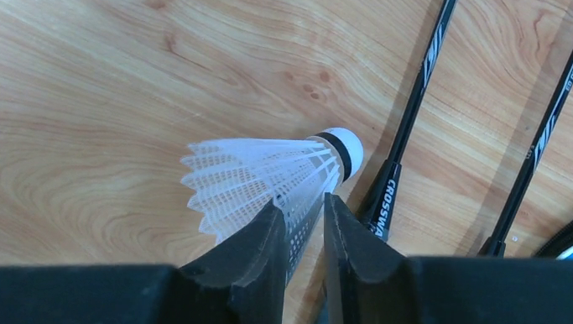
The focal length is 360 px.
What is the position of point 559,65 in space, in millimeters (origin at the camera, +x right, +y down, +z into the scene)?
(160, -57, 200)

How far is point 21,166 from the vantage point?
17.4cm

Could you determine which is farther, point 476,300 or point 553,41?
point 553,41

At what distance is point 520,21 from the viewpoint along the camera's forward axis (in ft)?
0.646

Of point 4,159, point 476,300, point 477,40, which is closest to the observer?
point 476,300

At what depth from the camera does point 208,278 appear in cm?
6.9

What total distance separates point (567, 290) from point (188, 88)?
17.3 centimetres

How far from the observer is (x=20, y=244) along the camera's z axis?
17.6cm

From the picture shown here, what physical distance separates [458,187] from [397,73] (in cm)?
7.3

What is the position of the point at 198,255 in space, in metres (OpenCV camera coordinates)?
(-0.044, 0.047, 0.184)

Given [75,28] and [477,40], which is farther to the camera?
[477,40]

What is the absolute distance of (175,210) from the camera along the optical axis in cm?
18.2

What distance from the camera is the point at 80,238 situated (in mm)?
178

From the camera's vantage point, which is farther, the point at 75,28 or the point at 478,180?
the point at 478,180

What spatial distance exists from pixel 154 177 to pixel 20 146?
6.2 cm

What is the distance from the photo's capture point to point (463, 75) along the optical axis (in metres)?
0.195

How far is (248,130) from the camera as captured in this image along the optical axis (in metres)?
0.184

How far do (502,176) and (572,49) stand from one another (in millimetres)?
79

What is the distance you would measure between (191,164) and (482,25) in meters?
0.176

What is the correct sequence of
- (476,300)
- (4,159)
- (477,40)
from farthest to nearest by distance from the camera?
(477,40) > (4,159) > (476,300)

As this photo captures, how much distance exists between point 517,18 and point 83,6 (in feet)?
0.750

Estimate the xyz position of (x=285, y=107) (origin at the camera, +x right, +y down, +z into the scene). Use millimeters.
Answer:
(0, -28, 186)

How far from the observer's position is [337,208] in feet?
0.397
